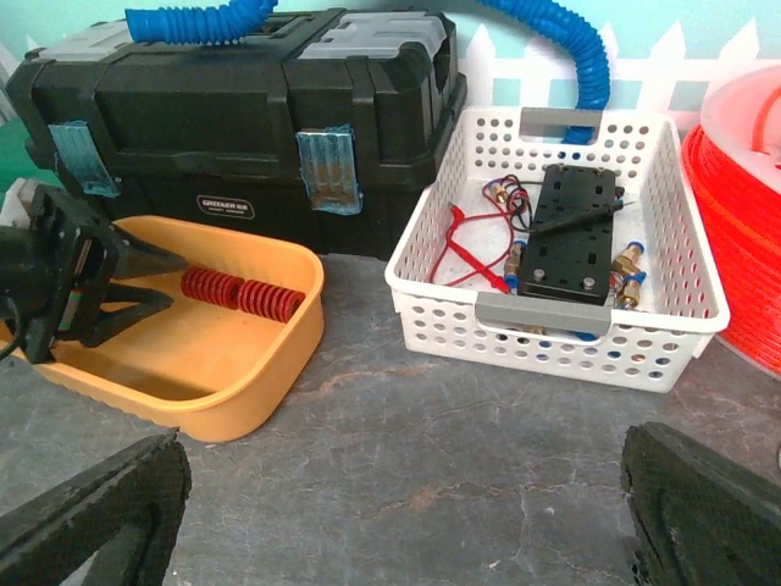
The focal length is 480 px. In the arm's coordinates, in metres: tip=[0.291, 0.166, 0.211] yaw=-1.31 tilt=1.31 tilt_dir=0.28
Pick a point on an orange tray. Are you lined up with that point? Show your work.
Orange tray: at (204, 369)
Going straight down, the gripper lands: below the image
Gap right in the image ≈ -0.167 m
Gap up in the image ≈ 0.190 m
Image right, in the arm's axes = (cos(yaw), sin(yaw)) = (cos(-1.31), sin(-1.31)) = (0.258, -0.966)
Image up, in the arm's axes = (-sin(yaw), cos(yaw)) = (0.966, 0.258)
Move = gap right × image right + gap up × image up = -0.167 × (0.258, -0.966) + 0.190 × (0.966, 0.258) = (0.140, 0.210) m
Target = tip + move = (0.291, 0.166) + (0.140, 0.210) = (0.431, 0.376) m
Length of the move = √(0.140² + 0.210²) = 0.252 m
Lined up (within 0.02 m)? 0.252 ≥ 0.02, so no
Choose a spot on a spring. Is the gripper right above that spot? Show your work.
Spring: at (264, 299)
Going straight down, the gripper lands: below the image
Gap right in the image ≈ -0.124 m
Gap up in the image ≈ 0.246 m
Image right, in the arm's axes = (cos(yaw), sin(yaw)) = (cos(-1.31), sin(-1.31)) = (0.258, -0.966)
Image up, in the arm's axes = (-sin(yaw), cos(yaw)) = (0.966, 0.258)
Move = gap right × image right + gap up × image up = -0.124 × (0.258, -0.966) + 0.246 × (0.966, 0.258) = (0.206, 0.183) m
Target = tip + move = (0.291, 0.166) + (0.206, 0.183) = (0.497, 0.349) m
Length of the move = √(0.206² + 0.183²) = 0.276 m
Lined up (within 0.02 m)? 0.276 ≥ 0.02, so no
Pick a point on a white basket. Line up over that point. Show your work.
White basket: at (649, 344)
Going straight down, the gripper lands: below the image
Gap right in the image ≈ 0.149 m
Gap up in the image ≈ 0.149 m
Image right, in the arm's axes = (cos(yaw), sin(yaw)) = (cos(-1.31), sin(-1.31)) = (0.258, -0.966)
Image up, in the arm's axes = (-sin(yaw), cos(yaw)) = (0.966, 0.258)
Move = gap right × image right + gap up × image up = 0.149 × (0.258, -0.966) + 0.149 × (0.966, 0.258) = (0.182, -0.105) m
Target = tip + move = (0.291, 0.166) + (0.182, -0.105) = (0.473, 0.061) m
Length of the move = √(0.182² + (-0.105)²) = 0.210 m
Lined up before the move (within 0.02 m)? 0.210 ≥ 0.02, so no
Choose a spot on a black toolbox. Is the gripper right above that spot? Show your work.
Black toolbox: at (302, 133)
Going straight down, the gripper lands: below the image
Gap right in the image ≈ -0.076 m
Gap up in the image ≈ 0.302 m
Image right, in the arm's axes = (cos(yaw), sin(yaw)) = (cos(-1.31), sin(-1.31)) = (0.258, -0.966)
Image up, in the arm's axes = (-sin(yaw), cos(yaw)) = (0.966, 0.258)
Move = gap right × image right + gap up × image up = -0.076 × (0.258, -0.966) + 0.302 × (0.966, 0.258) = (0.272, 0.151) m
Target = tip + move = (0.291, 0.166) + (0.272, 0.151) = (0.563, 0.317) m
Length of the move = √(0.272² + 0.151²) = 0.311 m
Lined up (within 0.02 m)? 0.311 ≥ 0.02, so no
